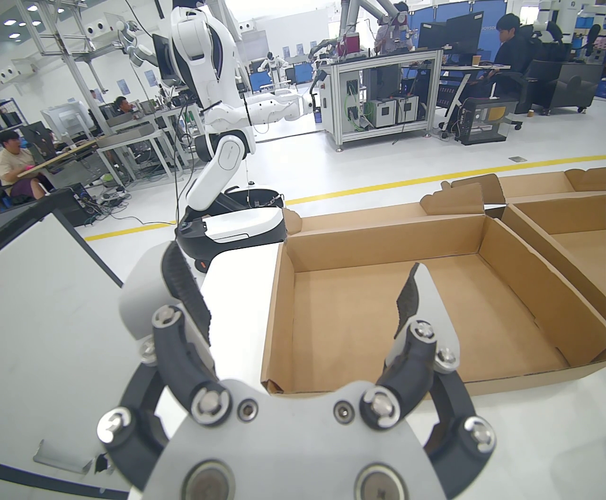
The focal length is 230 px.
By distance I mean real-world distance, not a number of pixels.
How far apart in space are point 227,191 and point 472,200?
1555 millimetres

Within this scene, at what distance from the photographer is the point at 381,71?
107.49 inches

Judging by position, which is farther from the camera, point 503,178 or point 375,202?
point 375,202

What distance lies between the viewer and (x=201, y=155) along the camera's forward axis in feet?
4.101

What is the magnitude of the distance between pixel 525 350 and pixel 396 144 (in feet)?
10.171

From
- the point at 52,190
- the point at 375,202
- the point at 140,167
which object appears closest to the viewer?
the point at 375,202

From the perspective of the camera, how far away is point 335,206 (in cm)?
197.8

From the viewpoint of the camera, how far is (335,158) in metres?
2.746

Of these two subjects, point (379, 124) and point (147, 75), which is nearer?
point (379, 124)

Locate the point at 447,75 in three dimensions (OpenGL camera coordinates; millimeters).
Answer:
(1804, 2097, -2504)

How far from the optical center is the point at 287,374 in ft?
0.802

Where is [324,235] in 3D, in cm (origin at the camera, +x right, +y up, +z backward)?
(4.7, 2.8, -36.4)

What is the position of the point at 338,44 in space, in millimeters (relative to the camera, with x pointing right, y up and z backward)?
(509, 2426, -2511)

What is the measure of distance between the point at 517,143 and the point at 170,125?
4.354 metres

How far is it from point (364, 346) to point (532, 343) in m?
0.188

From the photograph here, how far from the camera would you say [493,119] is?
2.360 metres

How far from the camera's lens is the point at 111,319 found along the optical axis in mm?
466

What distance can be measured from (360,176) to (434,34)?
196.8 centimetres

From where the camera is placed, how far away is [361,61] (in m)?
2.338

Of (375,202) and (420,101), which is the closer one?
(375,202)

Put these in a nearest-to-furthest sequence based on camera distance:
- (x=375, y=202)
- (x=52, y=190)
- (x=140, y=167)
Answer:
(x=375, y=202) → (x=52, y=190) → (x=140, y=167)

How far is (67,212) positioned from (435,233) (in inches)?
148.18

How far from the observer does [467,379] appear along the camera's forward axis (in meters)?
0.224
